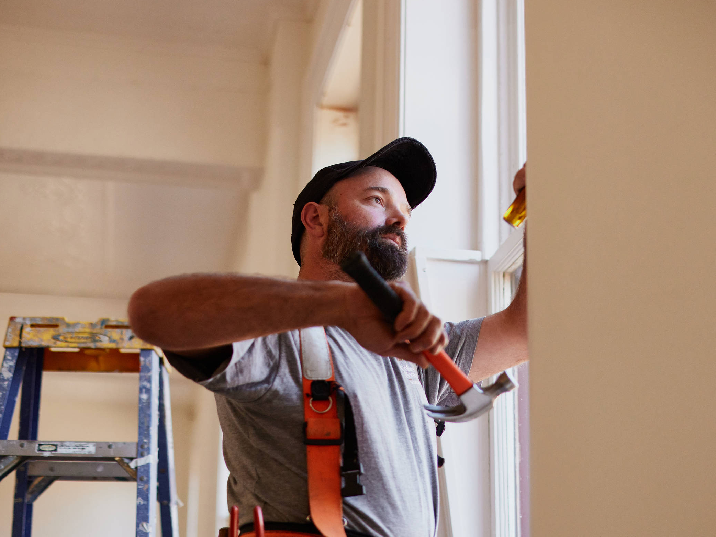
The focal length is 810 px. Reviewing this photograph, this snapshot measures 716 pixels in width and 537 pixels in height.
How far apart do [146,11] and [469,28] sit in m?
2.40

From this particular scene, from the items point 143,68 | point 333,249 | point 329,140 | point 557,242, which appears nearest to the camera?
point 557,242

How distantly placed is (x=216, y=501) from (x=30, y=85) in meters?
2.47

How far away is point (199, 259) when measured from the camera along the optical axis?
647 centimetres

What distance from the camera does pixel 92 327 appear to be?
2438 mm

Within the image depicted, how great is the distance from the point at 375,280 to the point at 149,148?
12.3ft

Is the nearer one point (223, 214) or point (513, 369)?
point (513, 369)

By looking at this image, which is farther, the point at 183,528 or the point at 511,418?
the point at 183,528

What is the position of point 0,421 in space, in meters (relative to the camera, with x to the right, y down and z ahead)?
(-1.02, 0.43, 2.31)

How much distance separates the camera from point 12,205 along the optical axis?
5.51 m

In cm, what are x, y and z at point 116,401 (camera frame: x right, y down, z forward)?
(-246, 136, 828)

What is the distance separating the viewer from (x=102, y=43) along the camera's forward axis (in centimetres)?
452

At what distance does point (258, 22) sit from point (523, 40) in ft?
8.09

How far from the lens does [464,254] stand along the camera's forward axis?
219 cm

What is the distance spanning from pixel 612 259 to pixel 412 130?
1.60m

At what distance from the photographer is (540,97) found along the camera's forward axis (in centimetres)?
91

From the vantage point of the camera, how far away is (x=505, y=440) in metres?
2.06

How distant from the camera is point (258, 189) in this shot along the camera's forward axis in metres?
4.79

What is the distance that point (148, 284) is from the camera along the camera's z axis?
3.76ft

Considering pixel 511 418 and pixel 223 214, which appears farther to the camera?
pixel 223 214

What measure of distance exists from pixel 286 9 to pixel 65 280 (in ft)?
11.7

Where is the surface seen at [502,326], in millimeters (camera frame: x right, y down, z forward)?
(293, 118, 1633)

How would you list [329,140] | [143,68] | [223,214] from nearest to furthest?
[329,140], [143,68], [223,214]
